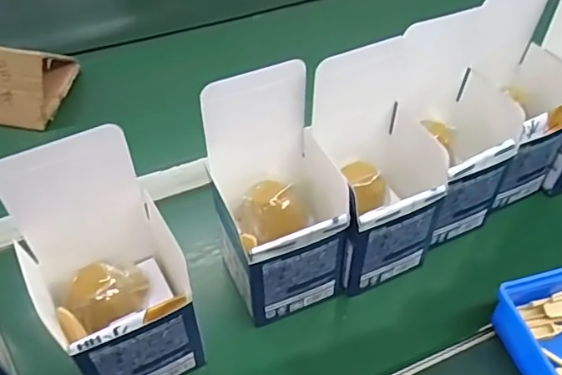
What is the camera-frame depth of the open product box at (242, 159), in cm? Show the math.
Edge pixels: (242, 73), (307, 307)
Physical size across the view ≈ 18.6 cm
Apparent size = √((307 - 242)² + (307 - 73)²) = 243 px
Focal length ≈ 520 px
Depth = focal length × physical size / apparent size = 520 × 18.6 / 243 = 39.8 cm
